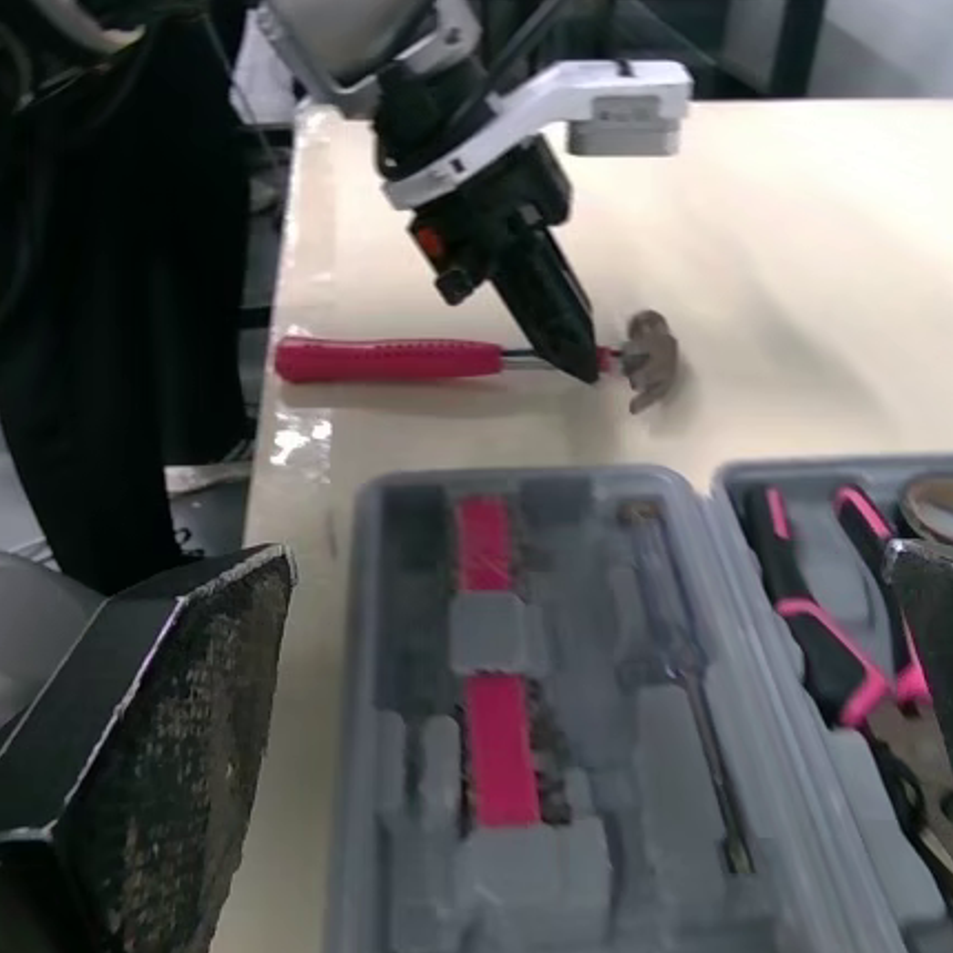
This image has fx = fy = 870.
Please check if the red bit strip near (495, 697)'s width goes beyond 3 cm. No
